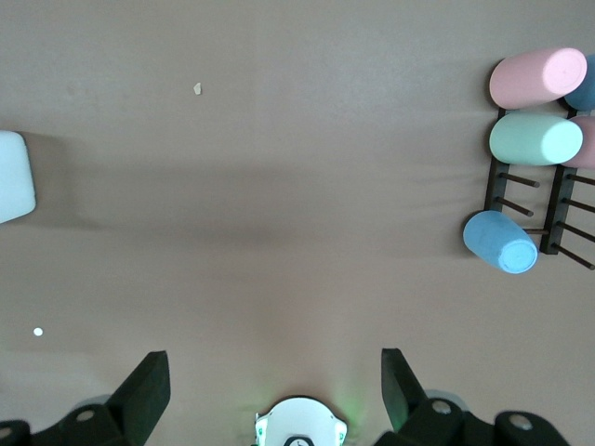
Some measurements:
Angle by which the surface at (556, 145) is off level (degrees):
5°
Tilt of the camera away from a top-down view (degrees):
17°
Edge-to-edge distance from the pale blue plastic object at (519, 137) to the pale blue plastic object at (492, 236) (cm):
8 centimeters
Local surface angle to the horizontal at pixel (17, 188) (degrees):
87°
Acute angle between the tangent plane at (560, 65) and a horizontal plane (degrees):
4°
